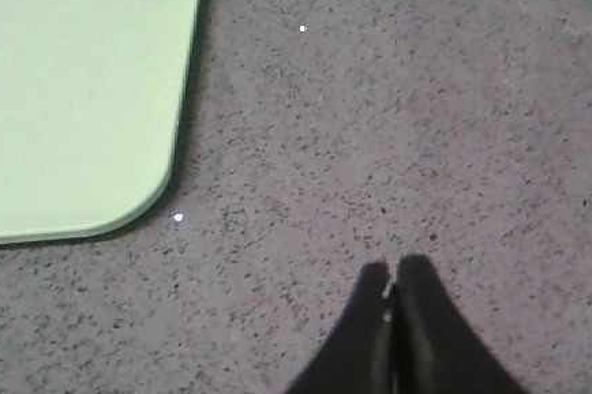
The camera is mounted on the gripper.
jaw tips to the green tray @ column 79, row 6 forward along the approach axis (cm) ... 32.0
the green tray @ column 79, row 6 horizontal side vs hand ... left
